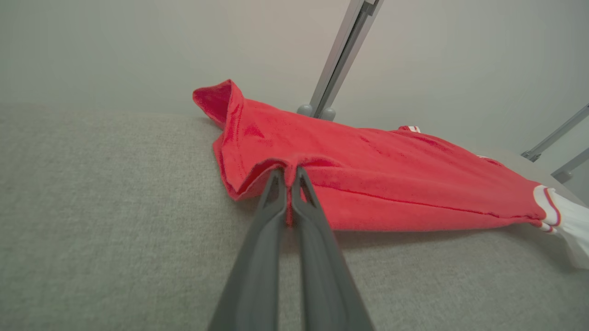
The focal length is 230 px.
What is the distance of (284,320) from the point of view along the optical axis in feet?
0.381

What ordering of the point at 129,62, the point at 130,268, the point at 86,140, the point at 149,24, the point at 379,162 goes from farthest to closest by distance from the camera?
the point at 129,62 > the point at 149,24 > the point at 379,162 > the point at 86,140 > the point at 130,268

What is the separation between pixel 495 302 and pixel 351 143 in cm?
19.5

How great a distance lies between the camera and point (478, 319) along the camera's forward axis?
15.3 cm

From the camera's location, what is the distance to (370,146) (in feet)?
0.941

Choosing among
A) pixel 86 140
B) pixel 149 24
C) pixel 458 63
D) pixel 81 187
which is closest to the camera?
pixel 81 187

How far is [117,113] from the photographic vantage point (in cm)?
22.1

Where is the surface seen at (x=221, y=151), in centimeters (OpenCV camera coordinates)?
(-6.4, -0.7, 20.0)

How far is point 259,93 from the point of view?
20.74 inches

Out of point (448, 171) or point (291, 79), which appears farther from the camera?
point (291, 79)

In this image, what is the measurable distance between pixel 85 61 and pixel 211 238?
1.600ft

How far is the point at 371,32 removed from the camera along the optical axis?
1.558ft

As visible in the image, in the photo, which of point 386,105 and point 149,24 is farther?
point 386,105

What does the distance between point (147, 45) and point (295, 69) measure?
292 millimetres

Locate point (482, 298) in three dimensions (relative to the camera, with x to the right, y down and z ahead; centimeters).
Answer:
(14.6, 10.7, 16.6)

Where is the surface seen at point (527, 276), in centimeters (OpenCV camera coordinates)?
(21.8, 10.9, 19.6)

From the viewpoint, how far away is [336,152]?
0.834 ft

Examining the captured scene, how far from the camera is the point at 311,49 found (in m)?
0.478

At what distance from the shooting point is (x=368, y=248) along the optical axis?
0.171 metres

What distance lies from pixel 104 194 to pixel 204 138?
9.6cm

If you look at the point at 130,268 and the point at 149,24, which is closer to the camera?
the point at 130,268

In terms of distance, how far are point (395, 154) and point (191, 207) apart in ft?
0.783

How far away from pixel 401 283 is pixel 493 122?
0.914m
